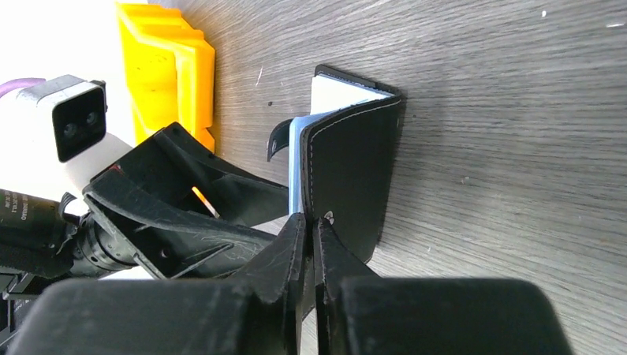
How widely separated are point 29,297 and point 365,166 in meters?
0.28

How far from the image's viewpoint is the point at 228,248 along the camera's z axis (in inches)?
8.40

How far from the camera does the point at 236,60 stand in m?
0.35

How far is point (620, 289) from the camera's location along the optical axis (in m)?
0.12

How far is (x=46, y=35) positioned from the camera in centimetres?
60.2

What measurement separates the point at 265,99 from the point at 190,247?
15.3 centimetres

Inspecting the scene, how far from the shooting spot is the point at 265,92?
31.0cm

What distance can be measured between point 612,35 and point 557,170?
47 millimetres

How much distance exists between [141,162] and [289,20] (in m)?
0.15

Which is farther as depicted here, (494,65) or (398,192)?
(398,192)

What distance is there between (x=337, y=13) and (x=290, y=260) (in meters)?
0.17

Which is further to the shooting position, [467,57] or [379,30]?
[379,30]

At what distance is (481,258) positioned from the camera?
0.529 feet

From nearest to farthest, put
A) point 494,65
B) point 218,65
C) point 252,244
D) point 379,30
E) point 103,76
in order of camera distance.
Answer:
point 494,65 → point 379,30 → point 252,244 → point 218,65 → point 103,76

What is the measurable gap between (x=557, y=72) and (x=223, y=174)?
8.18 inches

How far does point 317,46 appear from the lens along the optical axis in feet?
0.76

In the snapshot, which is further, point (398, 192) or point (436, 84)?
point (398, 192)

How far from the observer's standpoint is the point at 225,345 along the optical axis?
0.03 metres

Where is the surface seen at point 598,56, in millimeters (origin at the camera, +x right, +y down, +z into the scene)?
(93, -39, 110)

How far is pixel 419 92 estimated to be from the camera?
171mm

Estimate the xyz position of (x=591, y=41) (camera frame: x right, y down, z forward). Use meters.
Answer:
(0.091, -0.045, 0.110)

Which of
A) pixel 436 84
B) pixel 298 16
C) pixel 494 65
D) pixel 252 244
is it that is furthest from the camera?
pixel 298 16

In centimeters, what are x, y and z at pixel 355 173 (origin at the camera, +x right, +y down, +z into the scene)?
(2.0, -0.2, 16.4)
